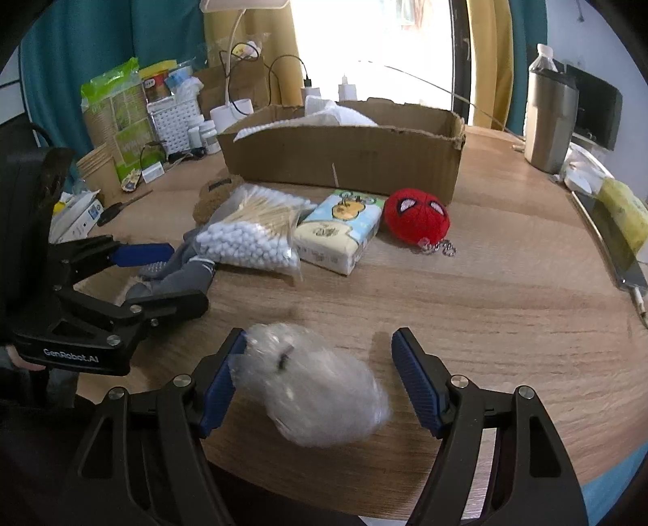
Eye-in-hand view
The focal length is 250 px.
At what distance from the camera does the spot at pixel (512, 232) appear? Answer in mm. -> about 174 mm
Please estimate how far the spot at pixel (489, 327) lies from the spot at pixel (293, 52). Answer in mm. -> about 685 mm
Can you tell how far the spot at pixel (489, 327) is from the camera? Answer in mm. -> about 122 mm
